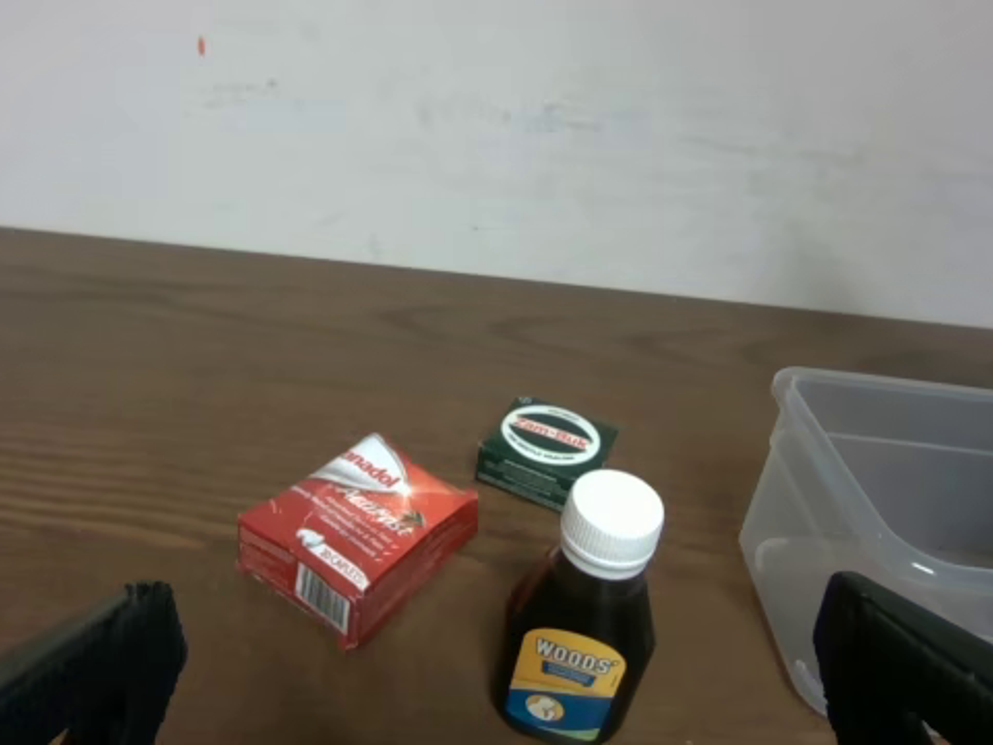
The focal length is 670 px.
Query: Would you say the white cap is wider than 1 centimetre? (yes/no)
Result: yes
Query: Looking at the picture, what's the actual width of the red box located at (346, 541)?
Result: 8.1 centimetres
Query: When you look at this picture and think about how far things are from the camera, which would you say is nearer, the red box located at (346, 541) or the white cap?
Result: the white cap
